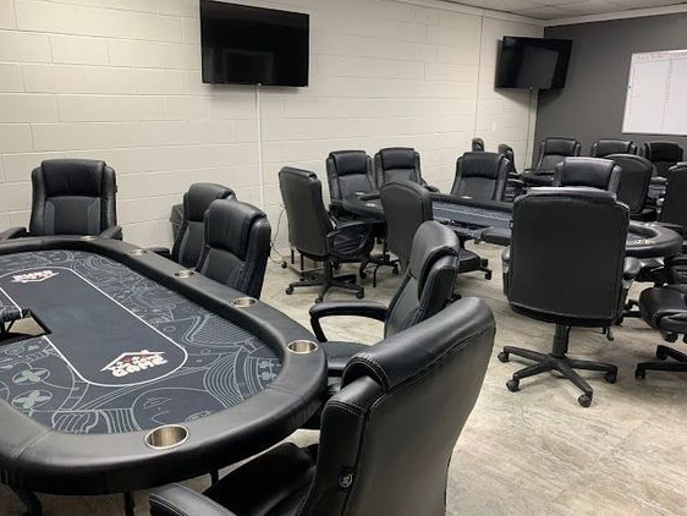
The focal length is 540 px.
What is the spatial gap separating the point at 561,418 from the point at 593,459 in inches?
13.2

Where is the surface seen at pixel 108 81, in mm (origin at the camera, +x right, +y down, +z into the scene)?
(-1854, -1391, 4245)

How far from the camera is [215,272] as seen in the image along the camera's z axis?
2526mm

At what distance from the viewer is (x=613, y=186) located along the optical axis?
13.7ft

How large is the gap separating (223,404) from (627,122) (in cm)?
771

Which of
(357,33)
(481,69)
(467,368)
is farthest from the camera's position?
(481,69)

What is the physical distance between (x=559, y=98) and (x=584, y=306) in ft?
20.8

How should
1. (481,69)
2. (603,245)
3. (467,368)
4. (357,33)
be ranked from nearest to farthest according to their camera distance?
(467,368) < (603,245) < (357,33) < (481,69)

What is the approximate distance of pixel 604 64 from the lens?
24.7 ft

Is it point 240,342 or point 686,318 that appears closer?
point 240,342

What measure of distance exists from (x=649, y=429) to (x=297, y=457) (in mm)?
1960

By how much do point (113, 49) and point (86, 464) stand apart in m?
3.95

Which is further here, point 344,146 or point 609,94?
point 609,94

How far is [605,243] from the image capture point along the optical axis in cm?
255

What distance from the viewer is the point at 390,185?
141 inches

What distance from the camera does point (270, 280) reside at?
16.2 ft

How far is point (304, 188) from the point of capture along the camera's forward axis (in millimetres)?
4072

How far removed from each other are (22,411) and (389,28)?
573 centimetres

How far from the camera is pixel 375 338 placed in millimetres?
3656

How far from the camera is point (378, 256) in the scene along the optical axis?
204 inches

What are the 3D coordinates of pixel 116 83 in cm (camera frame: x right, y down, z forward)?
(-181, -139, 429)

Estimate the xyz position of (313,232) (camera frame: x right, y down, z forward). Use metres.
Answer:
(-0.24, -0.20, 4.25)

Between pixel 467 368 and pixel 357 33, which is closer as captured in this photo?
pixel 467 368
